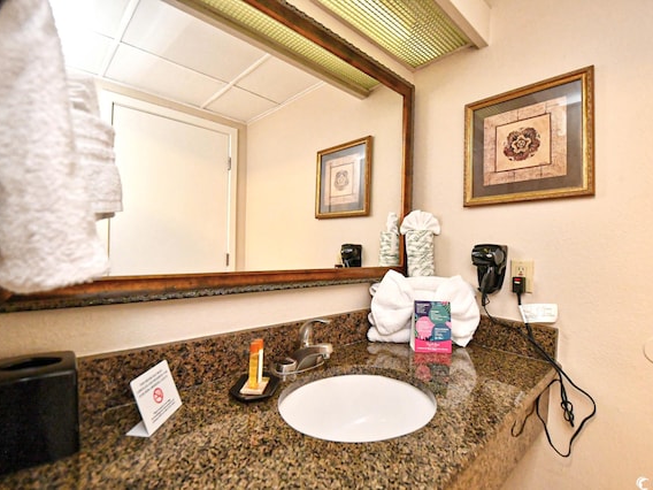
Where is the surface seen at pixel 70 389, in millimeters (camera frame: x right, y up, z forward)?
(-396, -223, 467)

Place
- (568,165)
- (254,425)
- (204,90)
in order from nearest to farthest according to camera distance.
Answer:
1. (254,425)
2. (204,90)
3. (568,165)

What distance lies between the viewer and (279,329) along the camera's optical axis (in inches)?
34.5

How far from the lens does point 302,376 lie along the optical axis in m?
0.79

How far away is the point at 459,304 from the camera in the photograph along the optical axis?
1043 mm

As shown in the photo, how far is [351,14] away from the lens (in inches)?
40.7

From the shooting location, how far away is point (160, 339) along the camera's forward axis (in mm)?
691

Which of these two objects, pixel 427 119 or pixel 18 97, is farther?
pixel 427 119

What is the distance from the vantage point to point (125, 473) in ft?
1.46

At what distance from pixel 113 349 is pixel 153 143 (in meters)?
0.47

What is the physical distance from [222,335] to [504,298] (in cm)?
93

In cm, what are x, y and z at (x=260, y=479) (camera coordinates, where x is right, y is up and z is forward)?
(-10, -34, 44)

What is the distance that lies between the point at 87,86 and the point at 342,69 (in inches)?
34.7

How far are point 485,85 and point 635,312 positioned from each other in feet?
2.81

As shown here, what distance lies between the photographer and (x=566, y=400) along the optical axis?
933 mm

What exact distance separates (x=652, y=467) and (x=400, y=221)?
0.99m

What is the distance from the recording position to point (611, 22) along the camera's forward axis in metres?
0.89

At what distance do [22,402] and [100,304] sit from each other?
0.67 feet

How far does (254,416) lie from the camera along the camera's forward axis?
0.60 metres

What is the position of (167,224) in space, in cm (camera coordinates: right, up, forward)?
(-39, 5, 74)

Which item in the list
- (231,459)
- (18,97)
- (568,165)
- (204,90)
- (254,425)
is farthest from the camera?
(568,165)
